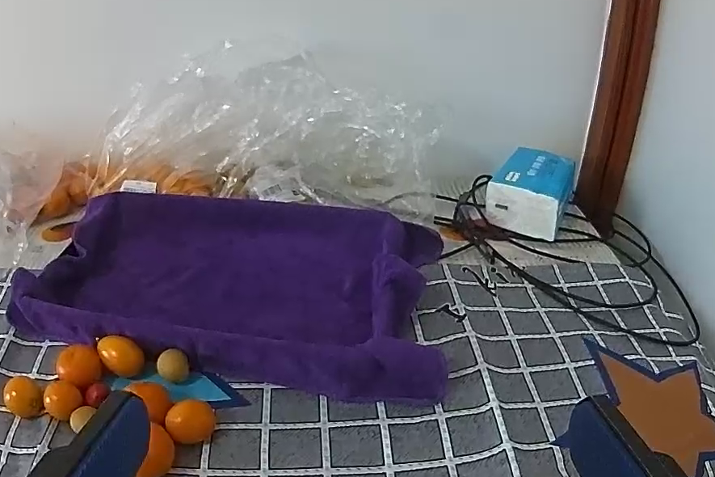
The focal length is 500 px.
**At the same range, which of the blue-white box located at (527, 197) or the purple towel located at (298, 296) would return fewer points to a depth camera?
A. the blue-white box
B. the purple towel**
A.

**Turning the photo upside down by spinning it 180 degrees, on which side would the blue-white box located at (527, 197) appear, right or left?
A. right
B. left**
B.

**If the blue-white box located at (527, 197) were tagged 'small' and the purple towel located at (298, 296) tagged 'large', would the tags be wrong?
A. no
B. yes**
A.

